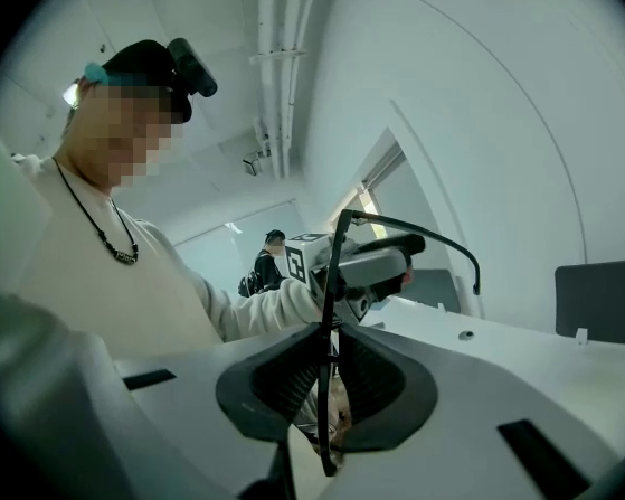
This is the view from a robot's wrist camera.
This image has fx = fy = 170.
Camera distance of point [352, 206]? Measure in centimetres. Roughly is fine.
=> Roughly 170cm
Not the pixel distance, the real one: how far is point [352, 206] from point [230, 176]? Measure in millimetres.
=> Roughly 1980mm
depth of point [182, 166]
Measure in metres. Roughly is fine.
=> Roughly 2.28m
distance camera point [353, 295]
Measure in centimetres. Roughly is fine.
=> Roughly 21cm
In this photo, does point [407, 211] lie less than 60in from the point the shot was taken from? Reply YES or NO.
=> YES
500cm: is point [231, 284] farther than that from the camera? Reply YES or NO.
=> NO
